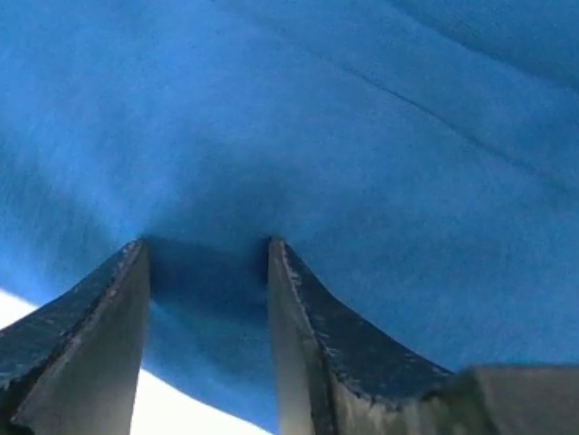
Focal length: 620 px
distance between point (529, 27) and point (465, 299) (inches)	2.5
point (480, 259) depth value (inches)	6.1
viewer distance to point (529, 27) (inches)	5.2
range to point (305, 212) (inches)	5.7
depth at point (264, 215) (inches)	5.7
